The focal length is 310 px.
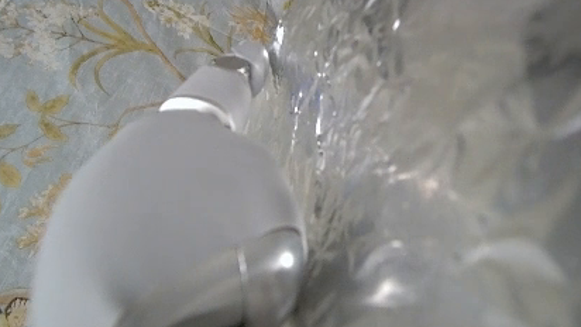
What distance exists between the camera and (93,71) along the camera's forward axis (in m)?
0.471

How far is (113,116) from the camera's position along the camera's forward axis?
0.462m

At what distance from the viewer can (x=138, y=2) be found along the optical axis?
547 millimetres

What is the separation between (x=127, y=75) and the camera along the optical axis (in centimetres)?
49.1

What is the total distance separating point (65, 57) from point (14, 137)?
0.387 feet

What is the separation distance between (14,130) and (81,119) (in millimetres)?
61

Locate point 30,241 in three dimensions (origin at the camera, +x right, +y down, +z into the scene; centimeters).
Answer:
(-26.9, 7.3, 38.3)

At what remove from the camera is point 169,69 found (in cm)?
52.7

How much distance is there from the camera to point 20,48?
17.42 inches

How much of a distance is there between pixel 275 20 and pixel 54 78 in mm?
406

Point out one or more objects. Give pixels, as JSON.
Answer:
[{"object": "foil", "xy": [511, 128]}]

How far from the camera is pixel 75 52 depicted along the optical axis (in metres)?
0.469

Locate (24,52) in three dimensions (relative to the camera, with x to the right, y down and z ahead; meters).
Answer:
(-0.331, -0.132, 0.443)

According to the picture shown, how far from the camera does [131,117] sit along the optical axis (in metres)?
0.473
